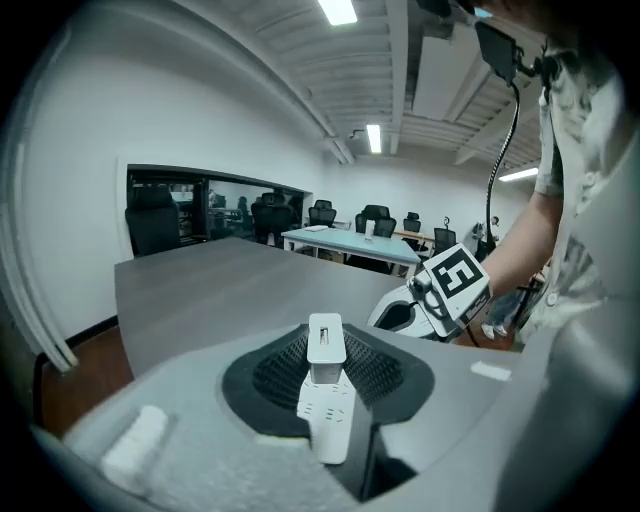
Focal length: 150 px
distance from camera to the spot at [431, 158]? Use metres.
2.82
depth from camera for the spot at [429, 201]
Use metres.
3.10
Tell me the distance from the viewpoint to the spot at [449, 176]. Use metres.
2.76
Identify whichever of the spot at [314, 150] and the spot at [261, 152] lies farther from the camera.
spot at [314, 150]
